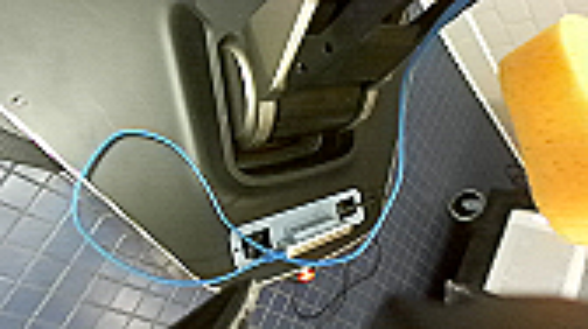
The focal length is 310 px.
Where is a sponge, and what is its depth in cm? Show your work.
Position in the image: (544, 68)
Edge pixels: (544, 33), (544, 215)
Apparent size = 215 - 33 = 182 px
True size ≈ 17.1 cm
Depth = focal length * true size / apparent size = 310 * 17.1 / 182 = 29.1 cm
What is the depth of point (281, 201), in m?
0.419
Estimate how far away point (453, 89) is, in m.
1.240
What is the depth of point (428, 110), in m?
1.164
